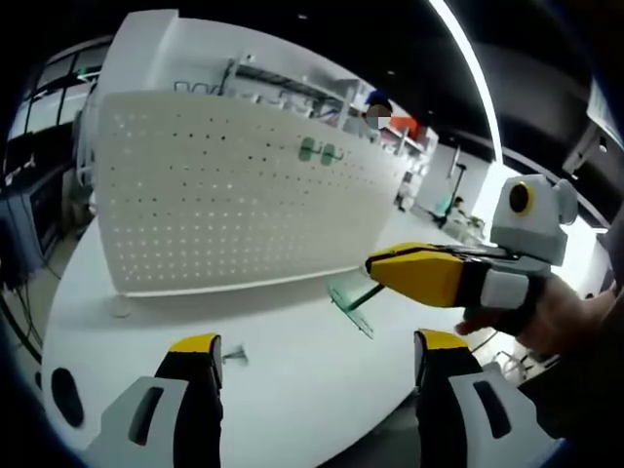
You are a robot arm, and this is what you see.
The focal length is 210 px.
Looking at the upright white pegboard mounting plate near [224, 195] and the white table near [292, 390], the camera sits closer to the white table.
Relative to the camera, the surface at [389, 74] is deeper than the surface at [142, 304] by 2140mm.
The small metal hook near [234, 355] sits 286mm from the camera.
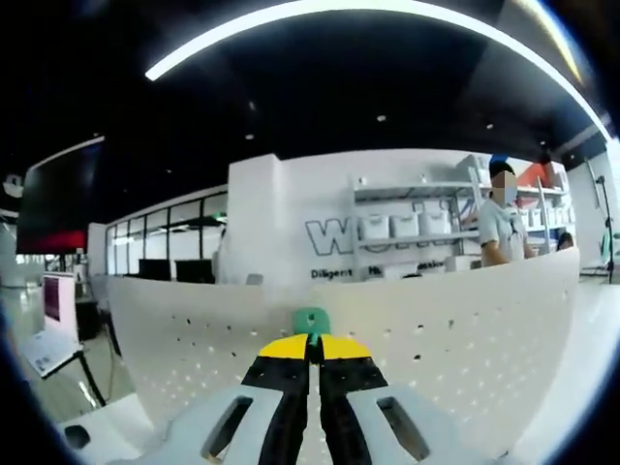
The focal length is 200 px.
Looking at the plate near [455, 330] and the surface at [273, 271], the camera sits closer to the plate near [455, 330].
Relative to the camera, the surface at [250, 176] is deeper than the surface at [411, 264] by 546mm.
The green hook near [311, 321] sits 128mm from the camera.
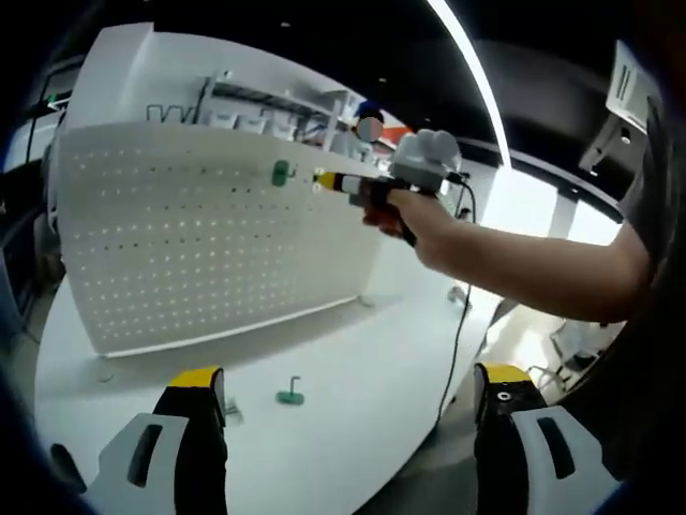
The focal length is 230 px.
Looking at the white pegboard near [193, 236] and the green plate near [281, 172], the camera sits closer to the white pegboard.
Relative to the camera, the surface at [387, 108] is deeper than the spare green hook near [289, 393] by 3107mm.
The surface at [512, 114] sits 2219mm from the camera.
